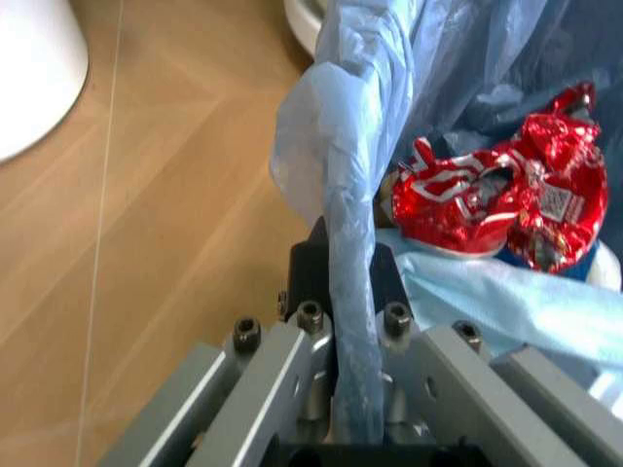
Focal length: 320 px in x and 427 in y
1. Depth-wise, the spot at (152, 376) or the spot at (51, 129): which comes first? Use a full sentence.
Of the spot at (152, 376) and the spot at (51, 129), the camera is closer to the spot at (152, 376).
2. Is it the case that the spot at (85, 385) is closer to the camera than the spot at (126, 260)?
Yes.
3. What is the Euclidean distance between the spot at (105, 147) and the spot at (126, 260)? Use millimeters. Use a full sentence.
The actual distance between the spot at (105, 147) and the spot at (126, 260) is close to 178 mm.
4. Tell me how far into the scene the spot at (42, 269) sits, measured from the camera. Use millimeters. Use a full sentence.
In this image, the depth of the spot at (42, 269) is roughly 452 mm.
5. What's the distance to the spot at (68, 408) from the camera position? Use millimeters. Use a full sentence.
The spot at (68, 408) has a depth from the camera of 387 mm.
6. what depth is the spot at (105, 147) at
Use millimeters. Use a full sentence.
In camera coordinates, the spot at (105, 147) has a depth of 540 mm.
